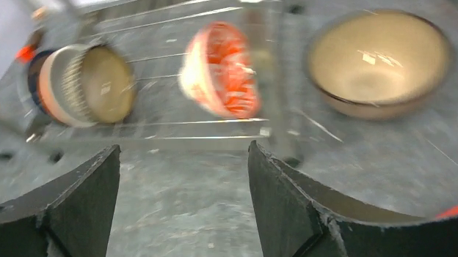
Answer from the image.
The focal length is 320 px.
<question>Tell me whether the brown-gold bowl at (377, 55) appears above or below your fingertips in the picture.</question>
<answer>above</answer>
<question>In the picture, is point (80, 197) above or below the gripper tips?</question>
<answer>below</answer>
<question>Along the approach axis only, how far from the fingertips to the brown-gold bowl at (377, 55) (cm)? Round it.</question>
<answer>20</answer>
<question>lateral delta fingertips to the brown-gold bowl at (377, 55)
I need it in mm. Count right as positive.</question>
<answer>218</answer>
